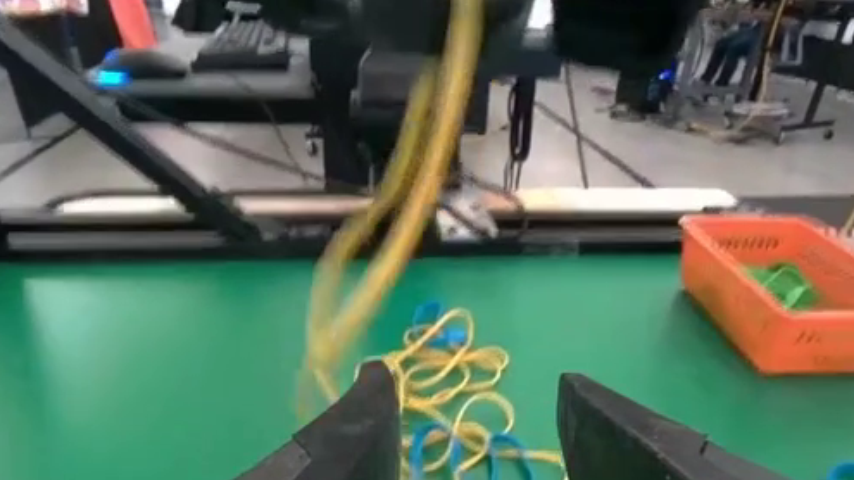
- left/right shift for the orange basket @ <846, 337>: Right 25.2 centimetres
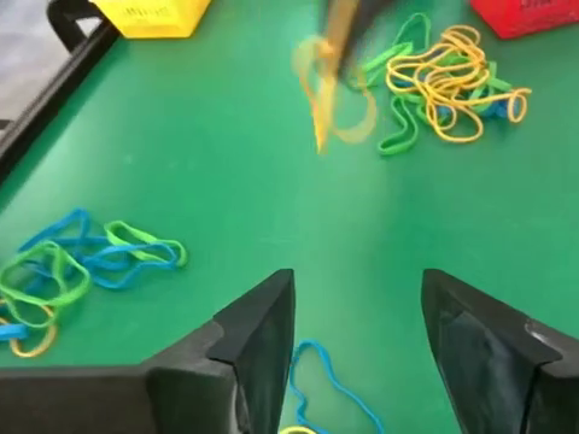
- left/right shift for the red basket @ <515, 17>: Right 17.4 centimetres
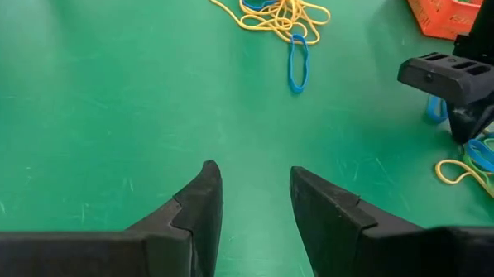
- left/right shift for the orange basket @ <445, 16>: Right 25.7 centimetres
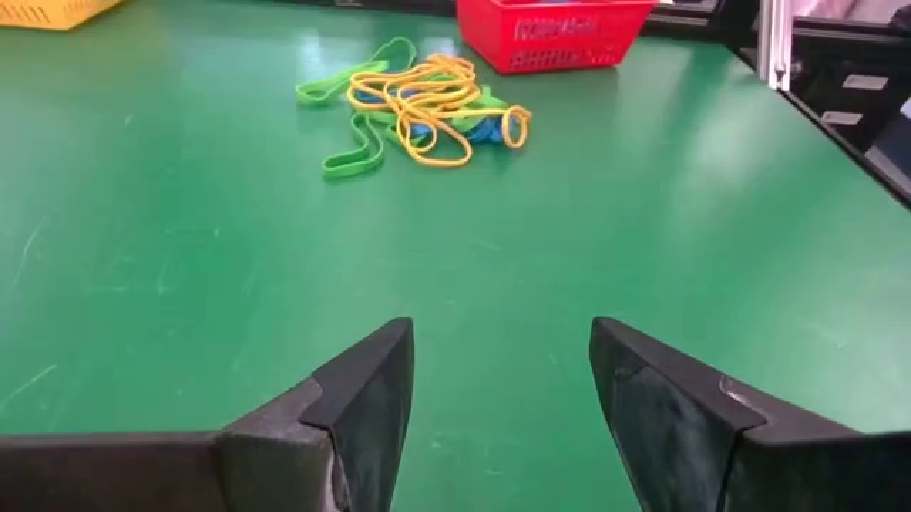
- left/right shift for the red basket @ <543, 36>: Right 5.6 centimetres
